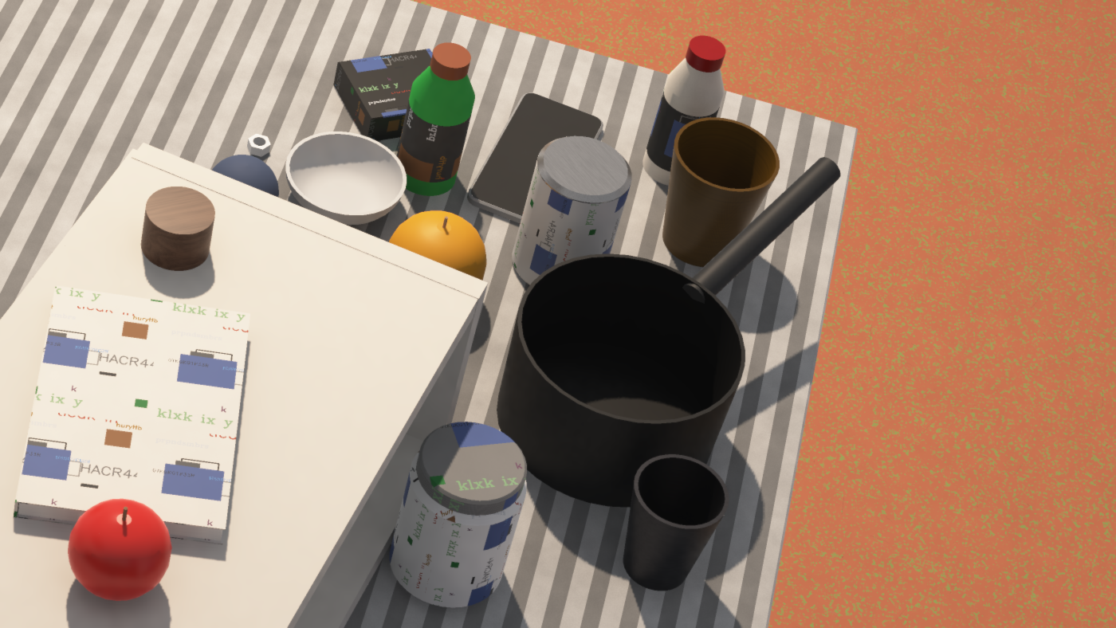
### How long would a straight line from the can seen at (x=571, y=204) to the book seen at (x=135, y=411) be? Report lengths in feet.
1.5 feet

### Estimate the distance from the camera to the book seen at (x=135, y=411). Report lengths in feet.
5.7 feet

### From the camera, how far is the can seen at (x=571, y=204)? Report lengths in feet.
6.9 feet

